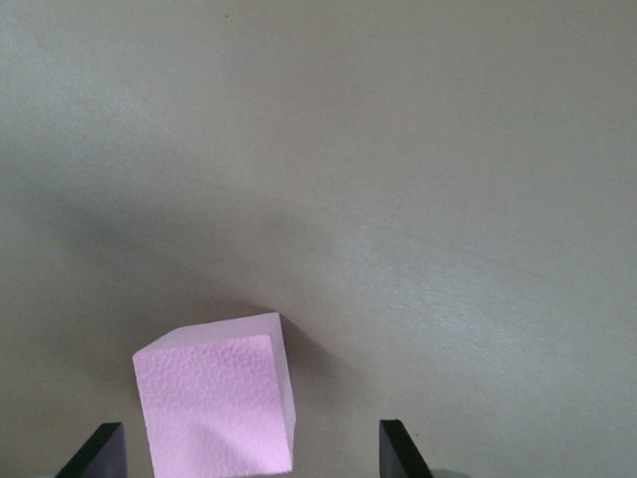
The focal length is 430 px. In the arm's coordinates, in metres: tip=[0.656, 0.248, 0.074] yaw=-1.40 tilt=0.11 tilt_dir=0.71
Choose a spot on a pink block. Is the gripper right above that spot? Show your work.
Pink block: at (218, 414)
Spot straight below the gripper: (256, 419)
Offset right in the picture ≈ -0.015 m
Offset up in the picture ≈ 0.002 m
Picture right, in the arm's axes = (cos(yaw), sin(yaw)) = (cos(-1.40), sin(-1.40)) = (0.170, -0.985)
Picture up, in the arm's axes = (-sin(yaw), cos(yaw)) = (0.985, 0.170)
Move = offset right × picture right + offset up × picture up = -0.015 × (0.170, -0.985) + 0.002 × (0.985, 0.170) = (-0.001, 0.015) m
Target = tip + move = (0.656, 0.248) + (-0.001, 0.015) = (0.655, 0.263) m
Distance to move = √((-0.001)² + 0.015²) = 0.015 m
Lined up (within 0.02 m)? 0.015 < 0.02, so yes
